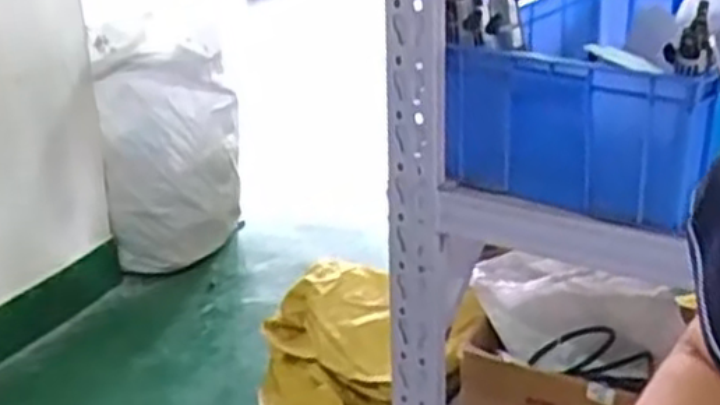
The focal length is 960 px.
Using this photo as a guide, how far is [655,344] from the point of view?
5.130 ft

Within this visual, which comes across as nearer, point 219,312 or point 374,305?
point 374,305

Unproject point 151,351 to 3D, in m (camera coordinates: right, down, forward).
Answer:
(-0.490, 0.350, 2.240)

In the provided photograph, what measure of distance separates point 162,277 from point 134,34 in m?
0.678

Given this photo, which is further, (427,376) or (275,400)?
(275,400)

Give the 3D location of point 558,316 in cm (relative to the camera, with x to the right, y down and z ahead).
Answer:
(32.5, 18.7, 163.0)

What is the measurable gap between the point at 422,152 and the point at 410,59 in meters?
0.137

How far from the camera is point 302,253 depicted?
8.967ft

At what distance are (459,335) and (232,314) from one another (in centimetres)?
76.9

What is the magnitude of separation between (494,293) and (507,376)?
15.9 centimetres

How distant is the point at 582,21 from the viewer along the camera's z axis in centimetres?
162.6

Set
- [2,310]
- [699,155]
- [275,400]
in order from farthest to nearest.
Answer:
[2,310], [275,400], [699,155]

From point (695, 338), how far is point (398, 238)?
102.7cm

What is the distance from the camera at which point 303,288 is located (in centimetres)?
188.7

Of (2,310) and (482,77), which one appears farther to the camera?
(2,310)

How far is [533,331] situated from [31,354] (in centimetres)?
116.5

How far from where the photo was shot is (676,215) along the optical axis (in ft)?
3.978

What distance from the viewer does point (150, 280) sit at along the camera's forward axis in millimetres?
2498

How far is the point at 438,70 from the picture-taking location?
1.291 meters

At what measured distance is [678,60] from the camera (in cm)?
115.2

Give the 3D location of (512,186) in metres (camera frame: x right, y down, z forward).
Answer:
(0.202, -0.022, 1.306)

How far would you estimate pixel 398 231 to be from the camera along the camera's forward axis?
4.675 ft

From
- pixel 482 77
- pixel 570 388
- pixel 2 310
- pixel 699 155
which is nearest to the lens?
pixel 699 155
